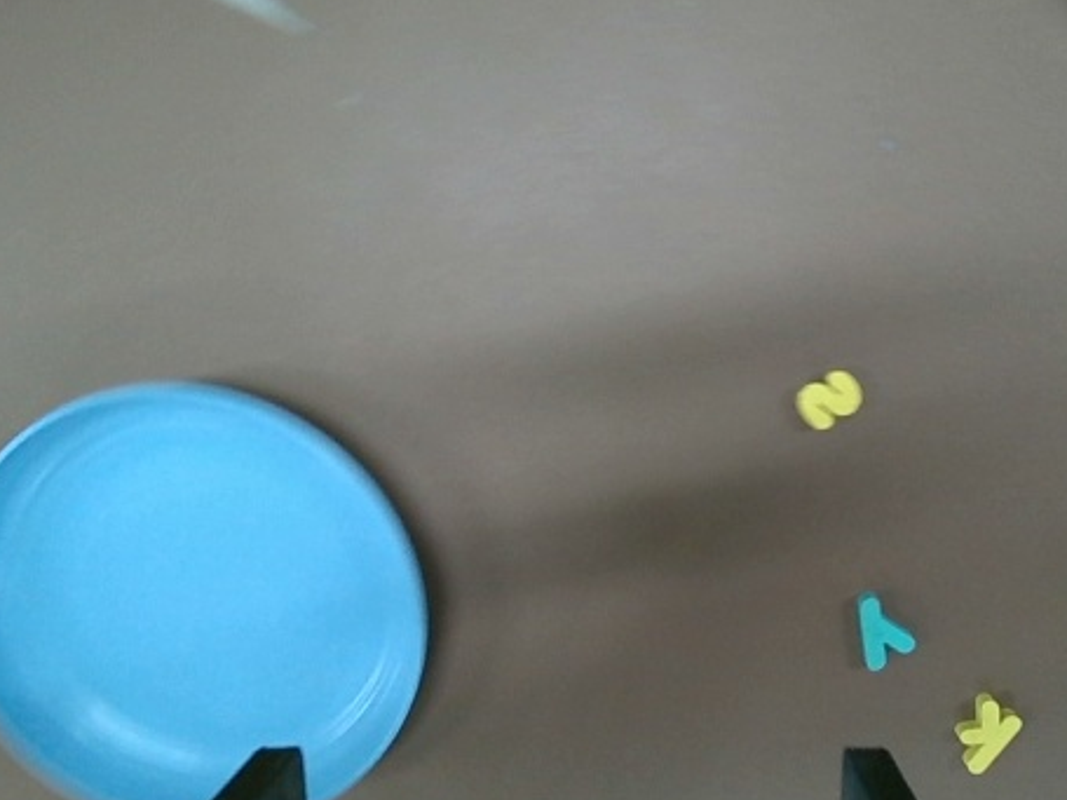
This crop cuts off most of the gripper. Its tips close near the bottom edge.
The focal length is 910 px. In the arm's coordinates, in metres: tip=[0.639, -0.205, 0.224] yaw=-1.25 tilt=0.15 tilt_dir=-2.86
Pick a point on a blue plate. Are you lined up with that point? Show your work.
Blue plate: pixel (186, 587)
Where the gripper would land: (611, 443)
Offset right in the picture ≈ -0.186 m
Offset up in the picture ≈ -0.057 m
Picture right, in the arm's axes = (cos(yaw), sin(yaw)) = (cos(-1.25), sin(-1.25)) = (0.315, -0.949)
Picture up, in the arm's axes = (-sin(yaw), cos(yaw)) = (0.949, 0.315)
Move = offset right × picture right + offset up × picture up = -0.186 × (0.315, -0.949) + (-0.057) × (0.949, 0.315) = (-0.113, 0.159) m
Target = tip + move = (0.639, -0.205) + (-0.113, 0.159) = (0.526, -0.046) m
Length of the move = √((-0.113)² + 0.159²) = 0.195 m
Lined up (within 0.02 m)? 0.195 ≥ 0.02, so no
